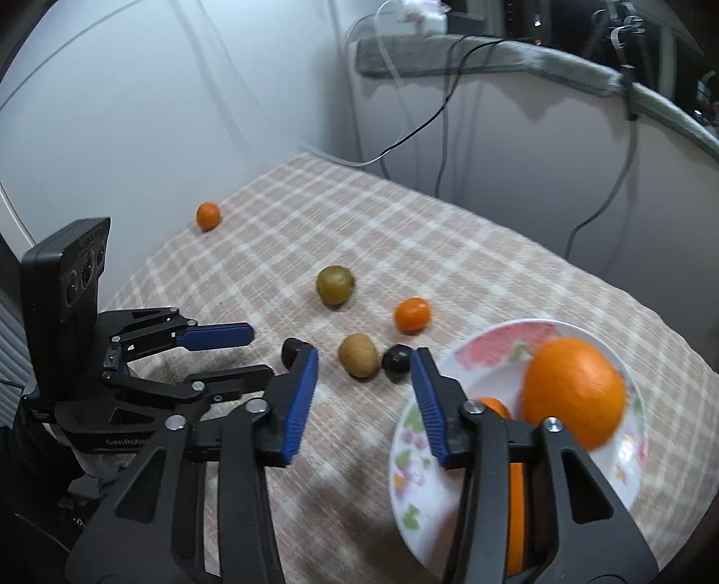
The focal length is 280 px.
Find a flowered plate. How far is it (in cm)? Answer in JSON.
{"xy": [490, 361], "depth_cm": 15.9}
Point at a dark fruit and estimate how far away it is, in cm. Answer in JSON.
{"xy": [395, 361], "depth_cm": 17.5}
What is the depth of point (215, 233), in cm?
34.3
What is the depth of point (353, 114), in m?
0.50
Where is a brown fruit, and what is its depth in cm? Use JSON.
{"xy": [358, 353], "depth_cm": 17.9}
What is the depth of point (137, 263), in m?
0.34
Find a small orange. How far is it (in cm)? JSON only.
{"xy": [208, 211], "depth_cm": 33.6}
